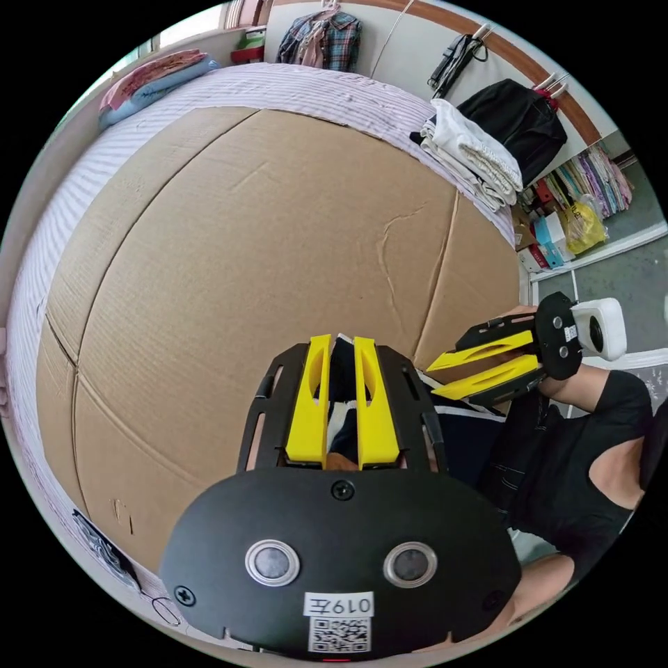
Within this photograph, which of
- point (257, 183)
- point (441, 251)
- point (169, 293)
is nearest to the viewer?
point (169, 293)

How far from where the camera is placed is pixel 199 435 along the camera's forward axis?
0.204 m

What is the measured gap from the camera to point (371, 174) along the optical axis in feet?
0.962

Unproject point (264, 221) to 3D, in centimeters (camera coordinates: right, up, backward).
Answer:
(-10.6, 17.2, -24.8)

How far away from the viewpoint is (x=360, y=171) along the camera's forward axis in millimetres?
289

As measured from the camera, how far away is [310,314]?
249mm

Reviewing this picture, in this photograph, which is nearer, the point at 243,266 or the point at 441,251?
the point at 243,266

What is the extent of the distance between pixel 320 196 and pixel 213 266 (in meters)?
0.198

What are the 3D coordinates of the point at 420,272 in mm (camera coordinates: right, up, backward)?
(136, 107, -291)

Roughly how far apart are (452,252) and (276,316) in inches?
13.10

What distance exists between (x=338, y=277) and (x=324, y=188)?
16.7 cm

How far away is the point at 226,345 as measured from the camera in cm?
22.4

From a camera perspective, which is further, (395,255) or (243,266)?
(395,255)

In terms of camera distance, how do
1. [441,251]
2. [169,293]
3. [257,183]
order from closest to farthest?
1. [169,293]
2. [257,183]
3. [441,251]

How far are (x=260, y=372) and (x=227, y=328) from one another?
2.81 inches

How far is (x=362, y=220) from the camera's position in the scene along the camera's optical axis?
278 millimetres

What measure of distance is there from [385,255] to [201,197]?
0.326m

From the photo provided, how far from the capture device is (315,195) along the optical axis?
267 mm

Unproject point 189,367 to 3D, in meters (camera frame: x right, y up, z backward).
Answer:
(-0.191, -0.038, -0.211)

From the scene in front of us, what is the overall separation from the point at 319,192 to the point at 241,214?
0.130 meters

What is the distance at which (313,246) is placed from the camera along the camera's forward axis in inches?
10.18

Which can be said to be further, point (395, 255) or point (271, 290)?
point (395, 255)

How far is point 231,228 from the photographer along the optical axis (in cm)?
23.8
